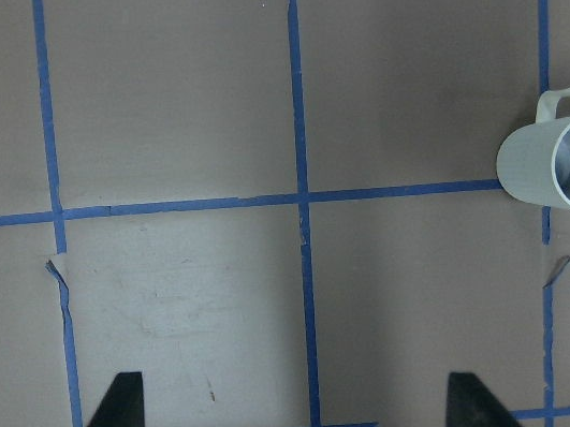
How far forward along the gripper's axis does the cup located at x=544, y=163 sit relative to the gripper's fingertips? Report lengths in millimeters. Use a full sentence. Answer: The forward distance from the fingertips along the gripper's pointing direction to the cup located at x=544, y=163 is 248 mm.
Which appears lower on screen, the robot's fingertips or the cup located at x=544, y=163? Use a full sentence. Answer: The robot's fingertips are lower in the shot.
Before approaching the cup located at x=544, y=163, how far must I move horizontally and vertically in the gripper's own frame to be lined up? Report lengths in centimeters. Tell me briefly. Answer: Go 22.3 cm right and 6.6 cm up.
